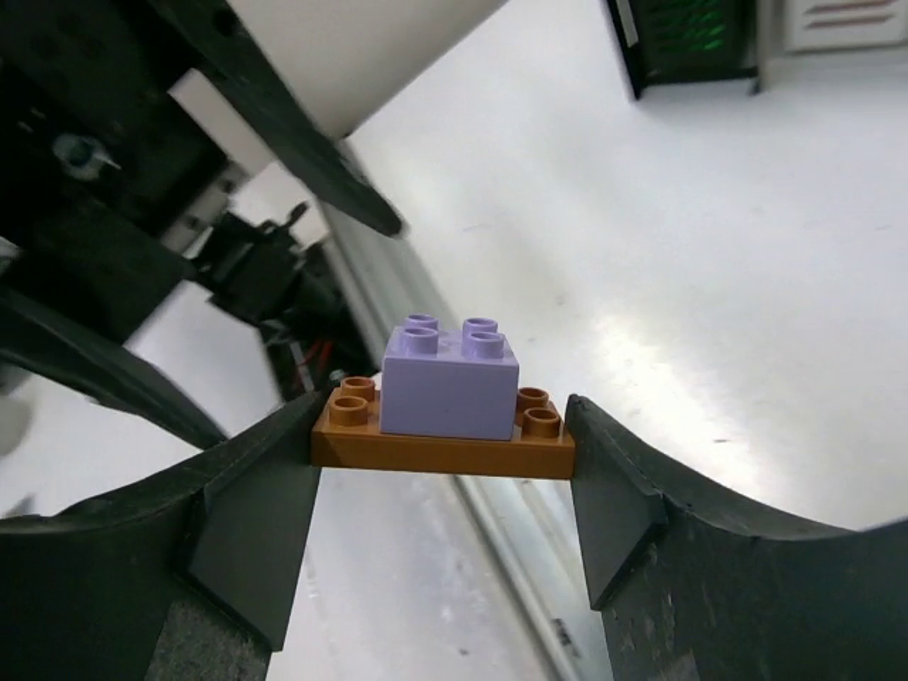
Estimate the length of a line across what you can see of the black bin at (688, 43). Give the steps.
True span ≈ 10.3 cm
Edges: (620, 49), (755, 41)
Span in the image = √((755 − 620)² + (49 − 41)²) = 135 px
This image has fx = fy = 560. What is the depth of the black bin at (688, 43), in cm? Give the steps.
Distance = focal length × true span ÷ span in the image = 560 × 10.3 ÷ 135 = 42.7 cm
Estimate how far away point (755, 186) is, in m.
0.422
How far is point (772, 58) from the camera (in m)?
0.440
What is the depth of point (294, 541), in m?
0.120
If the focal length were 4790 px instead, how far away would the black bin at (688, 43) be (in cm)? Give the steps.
Distance = focal length × true span ÷ span in the image = 4790 × 10.3 ÷ 135 = 365.5 cm
